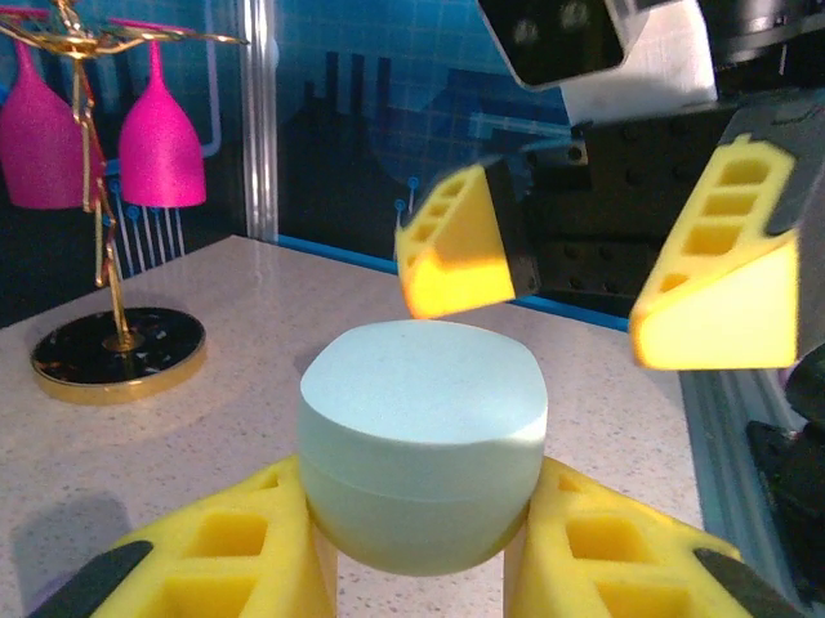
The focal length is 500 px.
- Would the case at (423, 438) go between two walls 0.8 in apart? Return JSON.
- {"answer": false}
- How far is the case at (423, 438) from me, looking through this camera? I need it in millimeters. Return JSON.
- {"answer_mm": 63}
